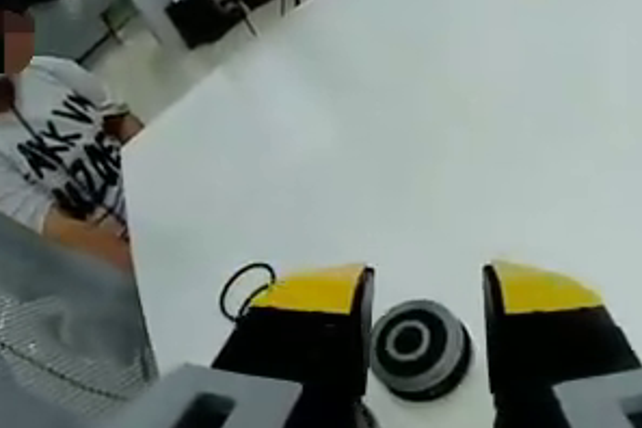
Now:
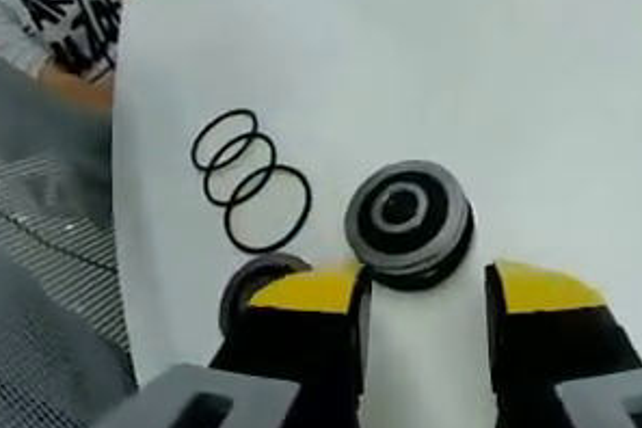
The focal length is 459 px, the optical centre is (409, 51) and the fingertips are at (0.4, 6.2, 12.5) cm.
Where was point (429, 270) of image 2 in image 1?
[434, 388]
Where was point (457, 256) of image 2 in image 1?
[458, 374]
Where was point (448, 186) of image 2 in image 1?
[447, 321]
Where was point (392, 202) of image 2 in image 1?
[401, 337]
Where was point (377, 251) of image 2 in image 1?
[390, 373]
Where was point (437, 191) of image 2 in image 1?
[437, 325]
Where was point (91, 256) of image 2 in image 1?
[120, 391]
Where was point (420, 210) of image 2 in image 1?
[424, 342]
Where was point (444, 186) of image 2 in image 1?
[443, 321]
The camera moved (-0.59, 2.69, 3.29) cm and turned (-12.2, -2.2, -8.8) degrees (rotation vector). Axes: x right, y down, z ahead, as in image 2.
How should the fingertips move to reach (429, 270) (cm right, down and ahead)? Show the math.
Same point in image 1: (434, 388)
Lens distortion: too large to triangulate
Depth: about 13.1 cm
Right of the camera: about 0.6 cm
Down from the camera: about 6.8 cm
From the fingertips = (right, down, depth) - fingertips = (0.6, 6.8, 13.1) - (0.4, 6.2, 12.5) = (0.2, 0.6, 0.6) cm
Would the fingertips close on that exact spot? maybe
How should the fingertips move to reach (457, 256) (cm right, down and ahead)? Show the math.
Same point in image 1: (458, 374)
Lens distortion: too large to triangulate
Depth: about 13.5 cm
Right of the camera: about 1.5 cm
Down from the camera: about 6.5 cm
From the fingertips = (right, down, depth) - fingertips = (1.5, 6.5, 13.5) - (0.4, 6.2, 12.5) = (1.1, 0.3, 1.0) cm
Would the fingertips close on that exact spot? maybe
